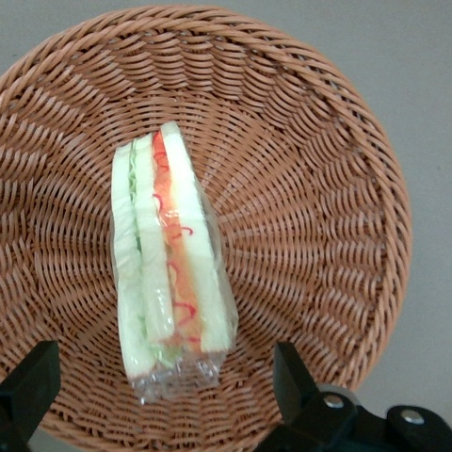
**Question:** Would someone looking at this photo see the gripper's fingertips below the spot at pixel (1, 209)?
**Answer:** Yes.

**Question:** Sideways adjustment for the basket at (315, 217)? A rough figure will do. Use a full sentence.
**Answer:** In the left-right direction, the basket at (315, 217) is displaced from the claw by 4 inches to the right.

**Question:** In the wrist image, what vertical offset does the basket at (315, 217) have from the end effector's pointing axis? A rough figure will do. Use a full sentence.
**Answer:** The up/down offset of the basket at (315, 217) from the tool axis, in the gripper's own frame, is 2 inches up.

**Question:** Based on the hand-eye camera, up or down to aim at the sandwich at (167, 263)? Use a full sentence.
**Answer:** As shown by the wrist cam, the gripper reaches the sandwich at (167, 263) in aim by moving up.

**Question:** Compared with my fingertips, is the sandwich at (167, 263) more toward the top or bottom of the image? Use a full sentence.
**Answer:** The sandwich at (167, 263) is closer to the top edge than the fingertips.

